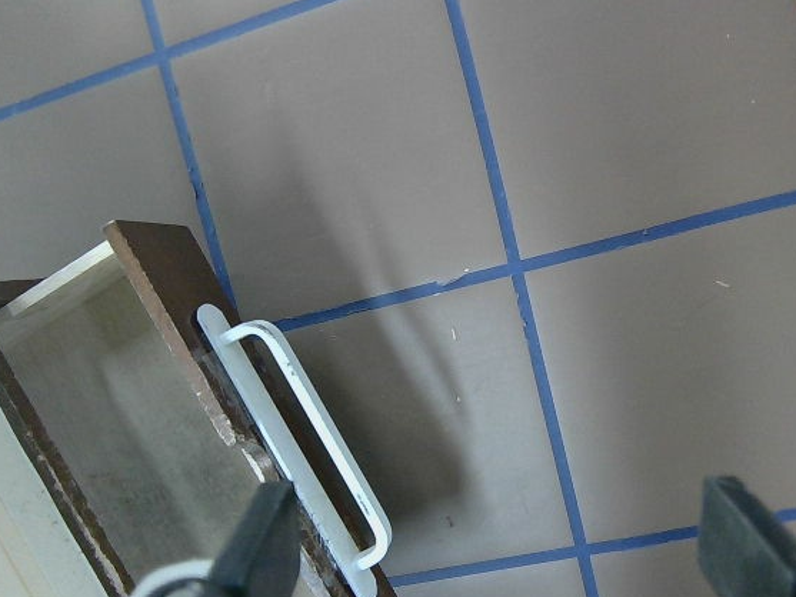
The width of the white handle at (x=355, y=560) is 3.9 centimeters.
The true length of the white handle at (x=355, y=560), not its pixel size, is 16.2 centimeters.
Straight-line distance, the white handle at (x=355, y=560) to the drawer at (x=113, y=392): 20.0 centimeters.
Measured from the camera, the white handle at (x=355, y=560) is 40.1 centimeters away.
